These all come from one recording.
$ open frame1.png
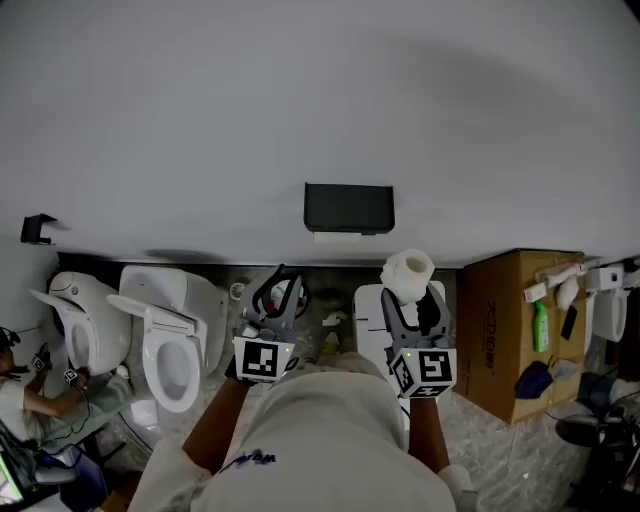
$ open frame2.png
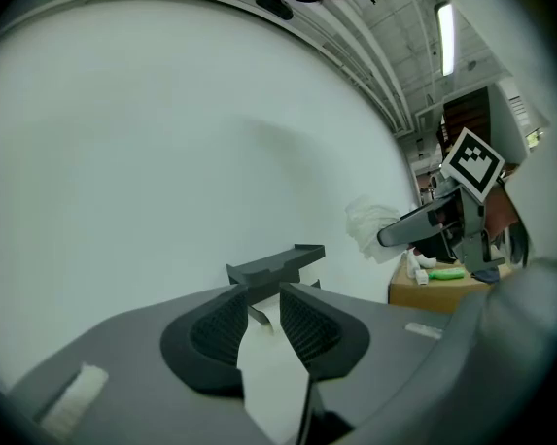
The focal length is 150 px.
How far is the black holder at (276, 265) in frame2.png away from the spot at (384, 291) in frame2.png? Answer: 35.4 in.
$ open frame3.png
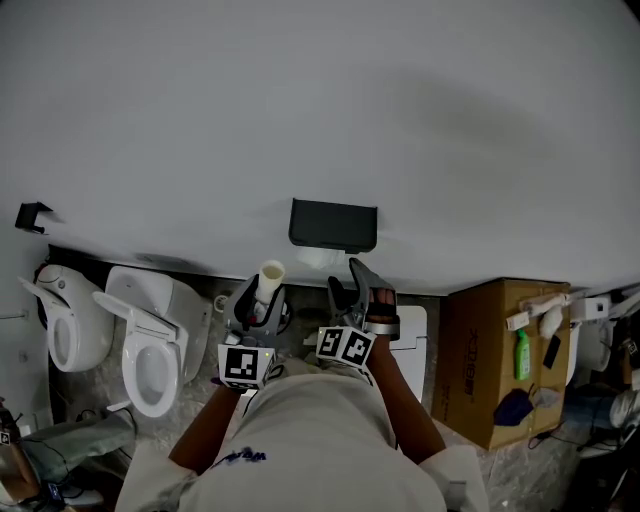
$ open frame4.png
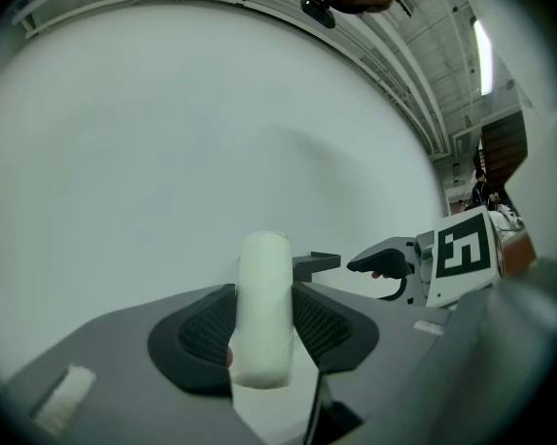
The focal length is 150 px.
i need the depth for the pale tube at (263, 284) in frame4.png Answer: 4.1 in.
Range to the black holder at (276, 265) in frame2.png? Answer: 9.4 in.
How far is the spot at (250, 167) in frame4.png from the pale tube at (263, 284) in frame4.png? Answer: 10.1 in.
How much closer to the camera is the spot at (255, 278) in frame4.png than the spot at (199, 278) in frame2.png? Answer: 4.8 in.
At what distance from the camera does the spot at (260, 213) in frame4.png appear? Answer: 11.7 in.
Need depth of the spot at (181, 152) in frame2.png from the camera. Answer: 8.8 in.
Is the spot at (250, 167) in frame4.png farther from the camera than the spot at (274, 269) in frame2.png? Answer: Yes.
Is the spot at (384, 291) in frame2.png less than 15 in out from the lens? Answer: No.
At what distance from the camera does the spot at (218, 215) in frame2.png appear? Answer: 10.2 in.
